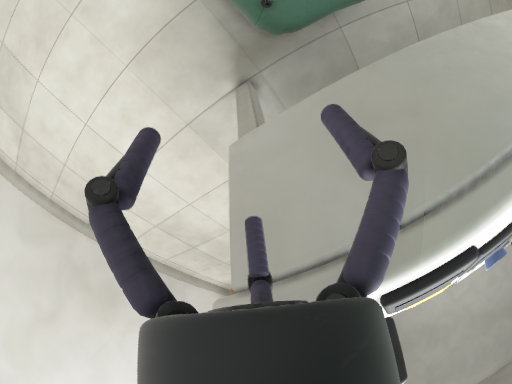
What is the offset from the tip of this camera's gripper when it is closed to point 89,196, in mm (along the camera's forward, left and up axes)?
(-68, 52, -19)

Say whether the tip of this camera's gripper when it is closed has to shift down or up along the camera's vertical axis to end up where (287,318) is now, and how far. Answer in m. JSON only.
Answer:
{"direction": "down", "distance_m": 0.040}

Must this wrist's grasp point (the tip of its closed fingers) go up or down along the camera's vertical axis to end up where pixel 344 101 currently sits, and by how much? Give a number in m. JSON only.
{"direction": "up", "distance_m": 0.137}

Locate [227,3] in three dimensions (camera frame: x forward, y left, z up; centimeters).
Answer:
(49.7, 9.1, 60.3)

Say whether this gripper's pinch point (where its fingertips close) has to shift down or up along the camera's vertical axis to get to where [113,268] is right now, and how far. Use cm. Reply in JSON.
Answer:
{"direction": "down", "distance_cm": 4.2}

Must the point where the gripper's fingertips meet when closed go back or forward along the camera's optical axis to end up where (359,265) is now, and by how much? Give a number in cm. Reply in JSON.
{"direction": "back", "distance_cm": 7.5}

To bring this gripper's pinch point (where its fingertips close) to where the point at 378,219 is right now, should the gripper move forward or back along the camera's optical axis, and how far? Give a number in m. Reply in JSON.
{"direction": "back", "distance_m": 0.071}

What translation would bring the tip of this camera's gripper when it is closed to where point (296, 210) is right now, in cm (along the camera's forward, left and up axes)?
(13.5, -5.7, -4.0)

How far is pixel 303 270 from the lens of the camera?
0.220 m

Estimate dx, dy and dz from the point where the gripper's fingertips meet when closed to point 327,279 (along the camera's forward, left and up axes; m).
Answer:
(0.064, -0.077, -0.104)

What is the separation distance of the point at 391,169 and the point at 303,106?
36.0 cm

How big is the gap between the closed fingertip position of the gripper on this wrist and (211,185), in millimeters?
972

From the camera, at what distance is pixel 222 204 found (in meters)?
1.188

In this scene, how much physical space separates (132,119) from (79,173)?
0.520 meters

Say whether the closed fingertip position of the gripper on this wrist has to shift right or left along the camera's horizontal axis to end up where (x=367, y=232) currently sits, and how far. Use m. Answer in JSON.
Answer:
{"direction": "right", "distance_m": 0.040}

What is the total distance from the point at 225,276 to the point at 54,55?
2089mm

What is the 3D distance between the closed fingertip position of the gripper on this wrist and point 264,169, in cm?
21.9

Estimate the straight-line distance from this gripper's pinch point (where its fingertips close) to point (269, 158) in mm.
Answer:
231

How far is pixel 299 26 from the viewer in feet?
1.454

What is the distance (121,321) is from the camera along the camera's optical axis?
1088mm
